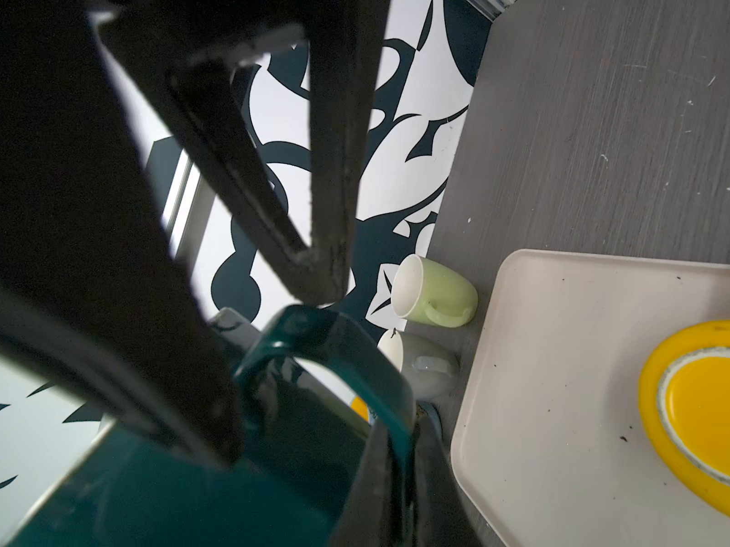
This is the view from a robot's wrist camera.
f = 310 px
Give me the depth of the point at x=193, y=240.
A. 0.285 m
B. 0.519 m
B
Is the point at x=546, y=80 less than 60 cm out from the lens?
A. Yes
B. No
A
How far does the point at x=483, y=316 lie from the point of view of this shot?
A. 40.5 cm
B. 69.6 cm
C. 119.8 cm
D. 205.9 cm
A
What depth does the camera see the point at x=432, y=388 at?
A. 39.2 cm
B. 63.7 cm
A
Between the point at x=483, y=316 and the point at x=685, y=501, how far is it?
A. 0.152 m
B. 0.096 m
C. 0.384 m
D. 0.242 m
D
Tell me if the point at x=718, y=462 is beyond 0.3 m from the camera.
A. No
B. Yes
A
